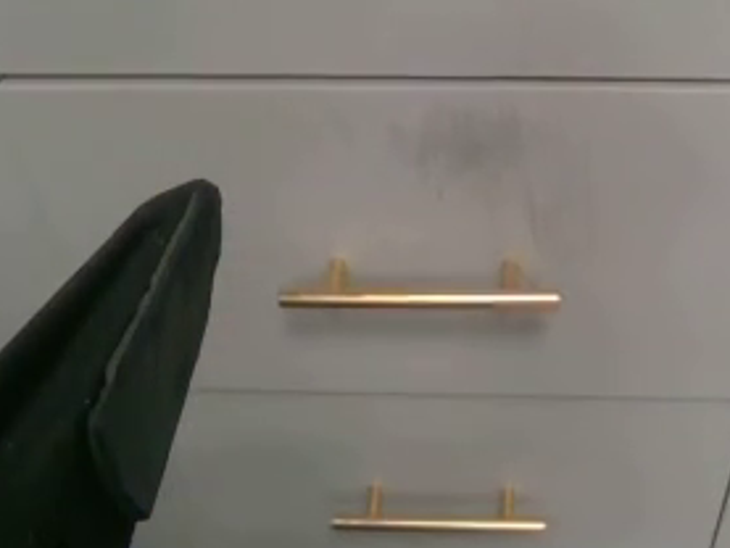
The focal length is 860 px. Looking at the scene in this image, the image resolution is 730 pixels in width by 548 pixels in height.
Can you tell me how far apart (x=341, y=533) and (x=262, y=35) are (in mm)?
397

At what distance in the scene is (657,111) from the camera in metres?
0.365

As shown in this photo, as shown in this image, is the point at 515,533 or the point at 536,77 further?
the point at 515,533

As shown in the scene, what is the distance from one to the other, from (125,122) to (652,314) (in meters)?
0.282

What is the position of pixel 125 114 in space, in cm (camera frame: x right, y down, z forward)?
(-10.7, -7.2, 40.5)

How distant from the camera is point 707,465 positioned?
53.6 centimetres

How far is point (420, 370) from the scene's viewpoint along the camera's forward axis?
502mm

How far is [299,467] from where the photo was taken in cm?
58.6

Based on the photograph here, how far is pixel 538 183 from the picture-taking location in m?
0.400

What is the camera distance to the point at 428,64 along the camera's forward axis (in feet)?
1.197

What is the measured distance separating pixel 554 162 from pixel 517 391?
0.168 metres

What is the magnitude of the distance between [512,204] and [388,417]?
0.604 feet

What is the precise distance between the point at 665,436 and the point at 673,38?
277 mm

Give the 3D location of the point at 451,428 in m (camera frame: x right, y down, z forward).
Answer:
(0.055, 0.096, 0.538)

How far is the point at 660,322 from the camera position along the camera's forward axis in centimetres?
45.3

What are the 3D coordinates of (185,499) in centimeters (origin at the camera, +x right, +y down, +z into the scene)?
(-12.3, 15.8, 63.5)

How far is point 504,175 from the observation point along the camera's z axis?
15.73 inches

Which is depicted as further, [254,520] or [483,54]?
[254,520]

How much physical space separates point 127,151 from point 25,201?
0.226ft

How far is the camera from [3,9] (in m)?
0.376
